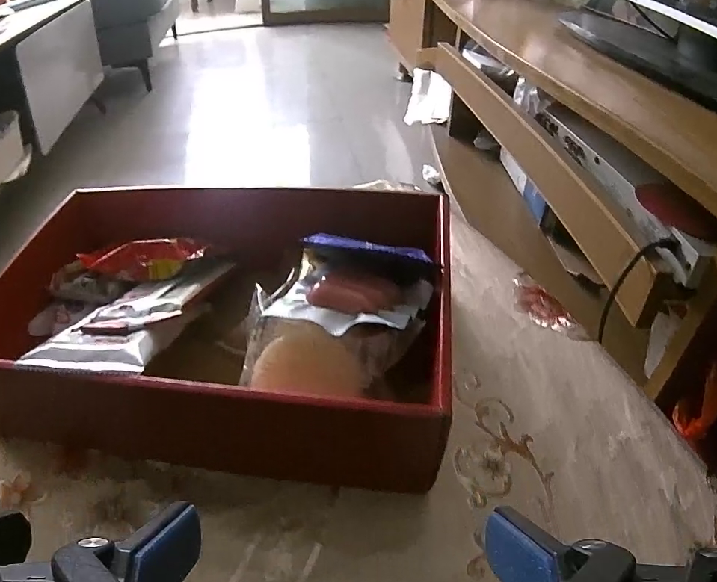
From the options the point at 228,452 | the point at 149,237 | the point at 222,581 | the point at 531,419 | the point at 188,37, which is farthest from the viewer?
the point at 188,37

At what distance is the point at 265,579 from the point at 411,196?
248mm

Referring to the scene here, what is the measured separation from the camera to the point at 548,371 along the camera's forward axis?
33.5cm

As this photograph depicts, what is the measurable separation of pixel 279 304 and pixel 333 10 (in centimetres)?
265.2

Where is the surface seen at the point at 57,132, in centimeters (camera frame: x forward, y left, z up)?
(113.7, 69.1, 39.7)

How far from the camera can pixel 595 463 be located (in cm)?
28.4

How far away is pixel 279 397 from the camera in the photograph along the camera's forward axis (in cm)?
23.2

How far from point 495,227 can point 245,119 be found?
0.907 metres

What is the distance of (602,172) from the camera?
49.8 centimetres

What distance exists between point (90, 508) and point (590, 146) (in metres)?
0.532

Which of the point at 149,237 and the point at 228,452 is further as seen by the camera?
the point at 149,237

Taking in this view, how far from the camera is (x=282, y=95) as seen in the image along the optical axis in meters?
1.596

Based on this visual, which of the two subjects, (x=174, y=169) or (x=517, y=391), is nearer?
(x=517, y=391)

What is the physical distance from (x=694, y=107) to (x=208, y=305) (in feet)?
1.691

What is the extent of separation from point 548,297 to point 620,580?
335 millimetres

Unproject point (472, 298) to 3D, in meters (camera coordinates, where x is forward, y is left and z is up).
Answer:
(0.388, -0.079, -0.004)

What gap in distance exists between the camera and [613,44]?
2.039ft

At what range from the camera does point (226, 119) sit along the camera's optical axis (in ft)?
4.731

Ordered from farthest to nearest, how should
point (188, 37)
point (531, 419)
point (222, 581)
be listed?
point (188, 37) > point (531, 419) > point (222, 581)

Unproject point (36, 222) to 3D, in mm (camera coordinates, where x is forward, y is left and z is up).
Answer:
(1040, 675, 171)

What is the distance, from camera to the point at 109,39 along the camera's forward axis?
4.858 feet

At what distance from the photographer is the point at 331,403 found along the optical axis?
0.230 m

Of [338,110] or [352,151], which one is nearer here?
[352,151]
